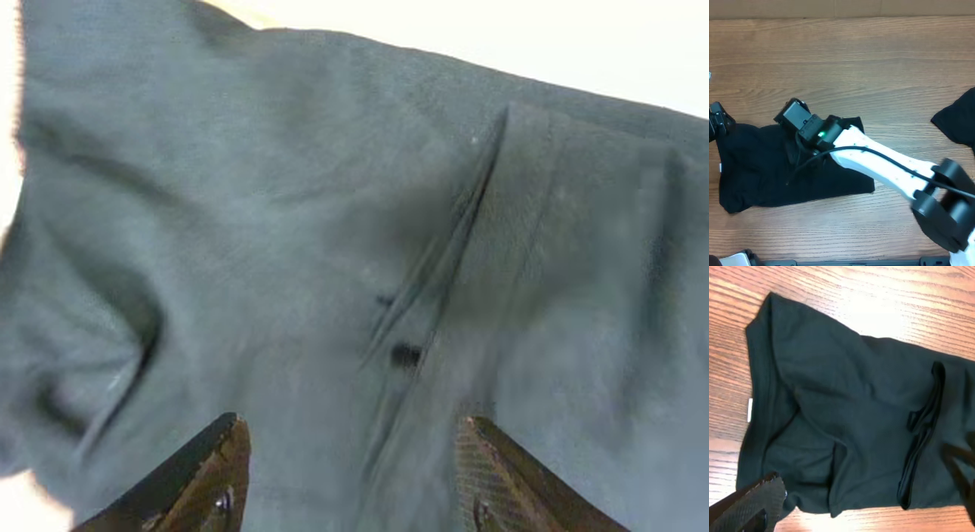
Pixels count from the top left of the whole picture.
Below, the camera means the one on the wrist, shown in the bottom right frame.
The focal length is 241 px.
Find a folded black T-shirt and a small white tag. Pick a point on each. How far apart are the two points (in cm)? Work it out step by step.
Folded black T-shirt: at (861, 414), depth ≈ 30.5 cm
Small white tag: at (750, 410), depth ≈ 26.6 cm
Offset in the image plane ≈ 12.2 cm
Depth offset = 30.5 - 26.6 = 3.9 cm
Distance = sqrt(offset in the image plane^2 + depth offset^2) = sqrt(12.2^2 + 3.9^2) = 12.8 cm
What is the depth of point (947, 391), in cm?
33.8
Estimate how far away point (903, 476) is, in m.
0.34
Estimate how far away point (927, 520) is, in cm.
38.3
